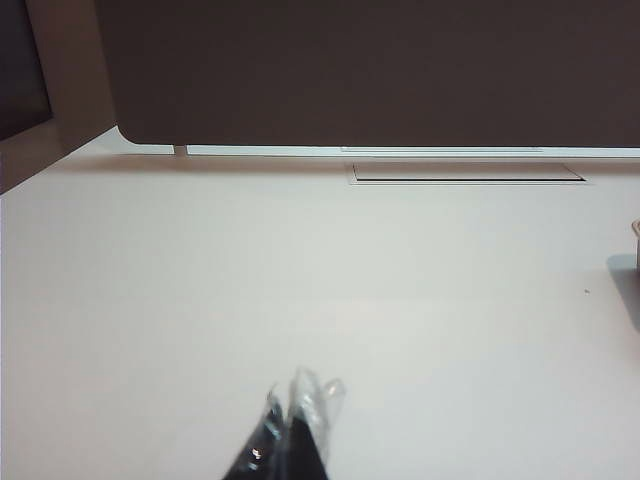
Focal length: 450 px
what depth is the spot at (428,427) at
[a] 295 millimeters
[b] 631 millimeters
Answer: a
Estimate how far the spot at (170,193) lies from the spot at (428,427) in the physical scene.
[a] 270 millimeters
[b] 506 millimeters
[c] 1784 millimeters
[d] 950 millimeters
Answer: b
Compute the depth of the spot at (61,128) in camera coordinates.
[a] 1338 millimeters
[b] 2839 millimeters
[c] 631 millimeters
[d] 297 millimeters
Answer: b
